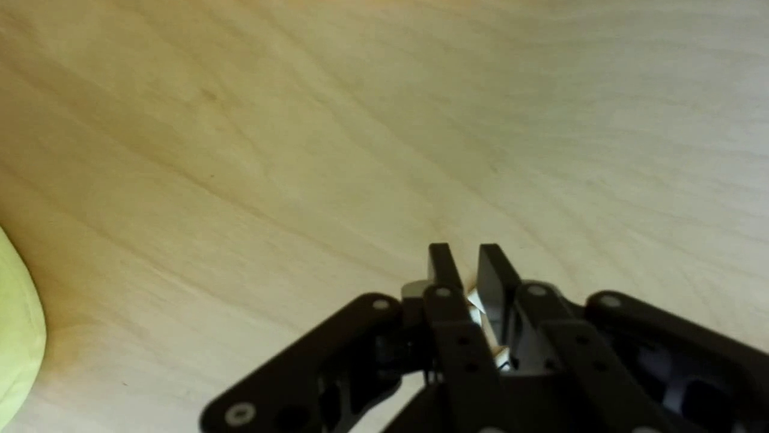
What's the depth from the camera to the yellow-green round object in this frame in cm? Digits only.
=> 22.8
